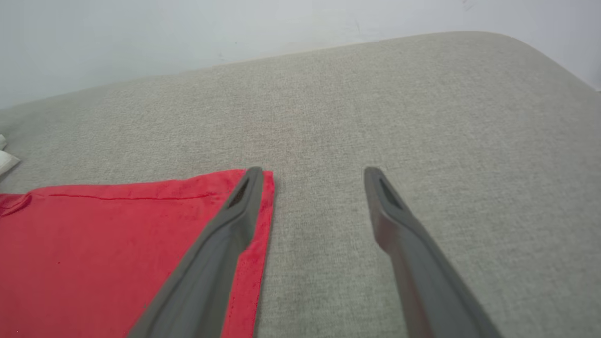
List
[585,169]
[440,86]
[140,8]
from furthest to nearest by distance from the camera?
1. [140,8]
2. [440,86]
3. [585,169]

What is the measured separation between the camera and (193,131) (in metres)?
0.242

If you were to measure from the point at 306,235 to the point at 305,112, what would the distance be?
4.84 inches

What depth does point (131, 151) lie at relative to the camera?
0.237 m

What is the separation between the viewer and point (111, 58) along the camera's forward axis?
19.57 inches

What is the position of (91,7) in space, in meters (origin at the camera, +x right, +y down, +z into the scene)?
(-0.364, -0.283, 0.431)

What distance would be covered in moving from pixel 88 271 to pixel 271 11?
452 millimetres

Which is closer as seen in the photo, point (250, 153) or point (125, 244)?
point (125, 244)

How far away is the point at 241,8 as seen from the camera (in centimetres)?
43.9

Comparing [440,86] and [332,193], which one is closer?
[332,193]

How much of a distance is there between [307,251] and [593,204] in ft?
0.599

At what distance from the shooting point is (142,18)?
1.469 feet

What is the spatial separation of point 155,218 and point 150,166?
6.0 centimetres

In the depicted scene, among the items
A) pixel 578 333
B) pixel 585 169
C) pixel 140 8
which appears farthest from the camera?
pixel 140 8

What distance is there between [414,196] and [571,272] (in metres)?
0.089

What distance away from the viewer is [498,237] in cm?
14.2

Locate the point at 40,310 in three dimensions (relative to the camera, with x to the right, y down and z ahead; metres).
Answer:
(-0.155, 0.085, 0.151)

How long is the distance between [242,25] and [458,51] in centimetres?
36.3

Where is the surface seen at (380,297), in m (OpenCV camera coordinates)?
(0.042, 0.067, 0.133)

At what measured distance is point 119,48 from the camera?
0.484 m

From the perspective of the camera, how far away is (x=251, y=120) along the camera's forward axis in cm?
24.0

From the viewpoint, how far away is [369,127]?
0.211m

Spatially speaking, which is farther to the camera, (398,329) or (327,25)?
(327,25)
